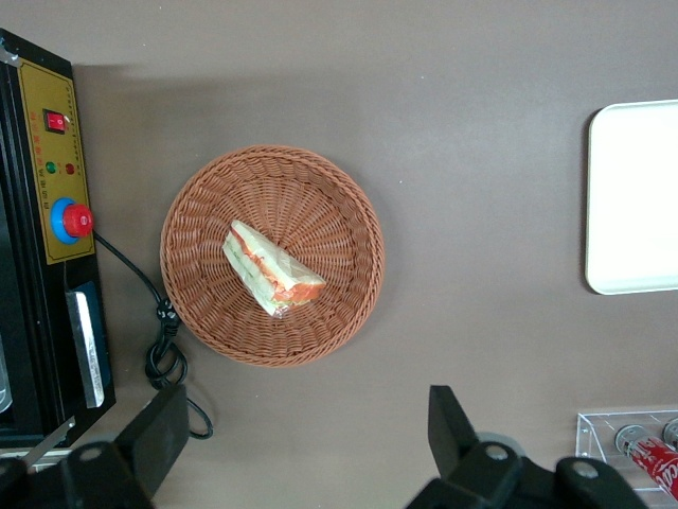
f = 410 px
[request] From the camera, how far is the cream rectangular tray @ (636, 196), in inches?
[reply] 22.7
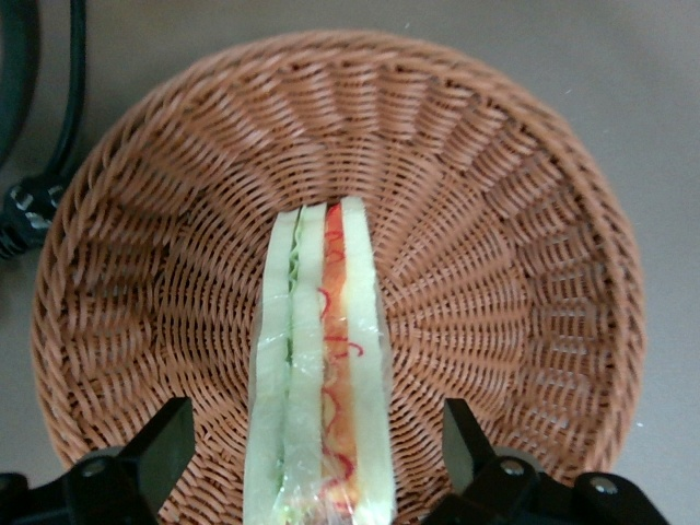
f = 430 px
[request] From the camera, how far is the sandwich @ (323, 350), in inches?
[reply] 6.4
